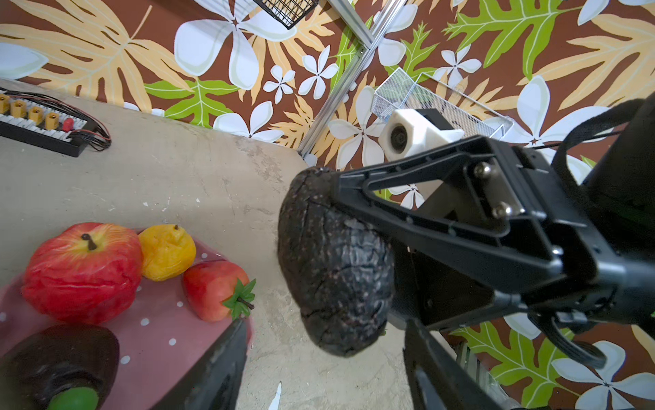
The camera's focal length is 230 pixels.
[INFO] sensor-to-rough dark avocado at (333, 262) distance: 8.6 cm
[INFO] point (258, 387) depth estimate: 24.8 cm
[INFO] point (543, 185) or point (336, 100) farther away: point (336, 100)
[INFO] farther item, point (419, 68) vs point (402, 379): point (419, 68)
[INFO] depth order point (562, 40) vs point (481, 214) - farther: point (562, 40)
